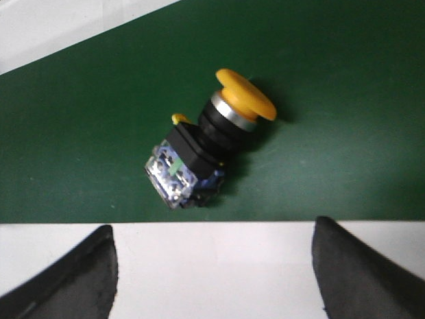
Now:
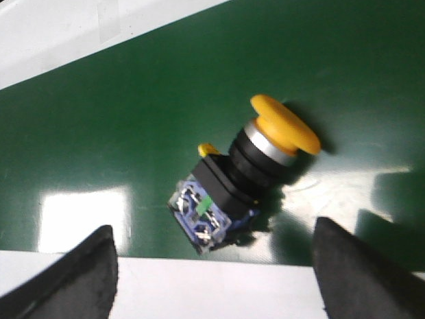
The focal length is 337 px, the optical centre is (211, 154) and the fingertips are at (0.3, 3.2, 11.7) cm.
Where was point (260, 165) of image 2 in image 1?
[223, 129]
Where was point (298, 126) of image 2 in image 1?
[259, 95]
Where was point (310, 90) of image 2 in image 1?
[273, 67]
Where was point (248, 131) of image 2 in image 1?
[214, 100]
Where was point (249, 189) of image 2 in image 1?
[215, 151]
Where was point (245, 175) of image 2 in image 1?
[211, 138]
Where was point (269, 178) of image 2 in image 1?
[232, 142]
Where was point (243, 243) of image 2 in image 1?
[212, 203]
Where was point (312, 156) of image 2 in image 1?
[271, 123]
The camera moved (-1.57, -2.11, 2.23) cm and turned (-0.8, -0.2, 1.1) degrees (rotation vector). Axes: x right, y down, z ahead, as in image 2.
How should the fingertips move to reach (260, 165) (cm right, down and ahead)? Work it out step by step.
In image 1: (223, 129)
Lens distortion: small
With the camera's turn undone = (223, 129) rotated by (0.8, 0.2, -1.1) degrees = (224, 124)
Parallax in y = 124 - 165 = -41 px
Pixels from centre = 124 - 154 = -30 px
Depth = (focal length × move down - pixels from centre × move ahead) / parallax = (337 × (-2.11) - (-30) × 2.23) / (-41) = (-711.07 - (-66.9)) / (-41) = -644.17 / (-41) = 15.7 cm
Right of the camera = (x - centre x) × depth / focal length = (260 - 211) × 15.7 / 337 = 2.3 cm
Down from the camera = (y - centre y) × depth / focal length = (165 - 154) × 15.7 / 337 = 0.5 cm
Offset = (right, down, depth) - fingertips = (2.3, 0.5, 15.7) - (0.3, 3.2, 11.7) = (2.0, -2.7, 4.0) cm
Between the fingers? no
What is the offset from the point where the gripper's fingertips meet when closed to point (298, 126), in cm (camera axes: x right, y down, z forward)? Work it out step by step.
In image 1: (259, 95)
Lens distortion: small
With the camera's turn undone = (259, 95) rotated by (0.8, 0.2, -1.1) degrees = (259, 89)
Parallax in x = 259 - 298 = -39 px
Pixels from centre = 259 - 211 = 48 px
Depth = (focal length × move right - pixels from centre × move ahead) / parallax = (337 × (-1.57) - 48 × 2.23) / (-39) = (-529.09 - 107.04) / (-39) = -636.13 / (-39) = 16.3 cm
Right of the camera = (x - centre x) × depth / focal length = (298 - 211) × 16.3 / 337 = 4.2 cm
Down from the camera = (y - centre y) × depth / focal length = (126 - 154) × 16.3 / 337 = -1.4 cm
Offset = (right, down, depth) - fingertips = (4.2, -1.4, 16.3) - (0.3, 3.2, 11.7) = (3.9, -4.6, 4.6) cm
Between the fingers? no
